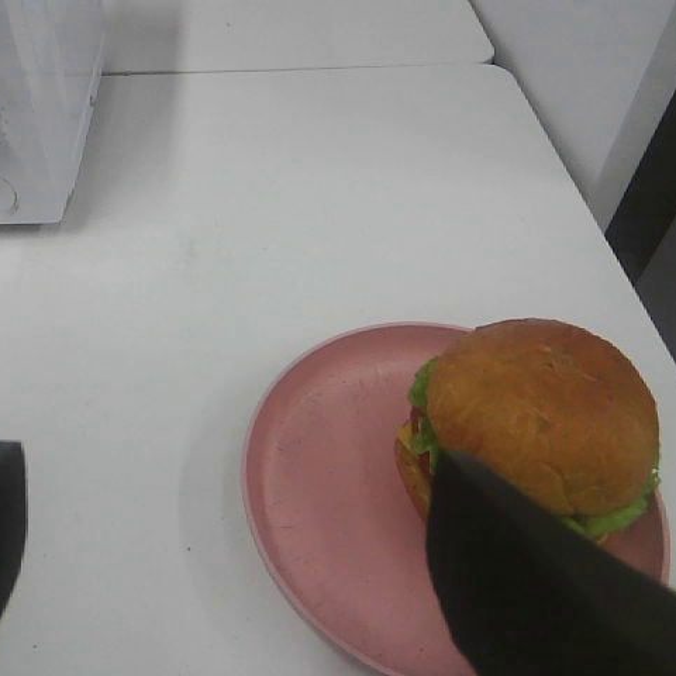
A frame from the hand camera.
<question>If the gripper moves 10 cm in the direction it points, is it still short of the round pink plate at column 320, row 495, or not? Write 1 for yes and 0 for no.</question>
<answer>1</answer>
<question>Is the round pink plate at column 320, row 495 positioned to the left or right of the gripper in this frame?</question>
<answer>The round pink plate at column 320, row 495? right.</answer>
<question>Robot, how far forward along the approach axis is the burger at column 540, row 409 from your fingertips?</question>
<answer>16.3 cm from the fingertips.</answer>
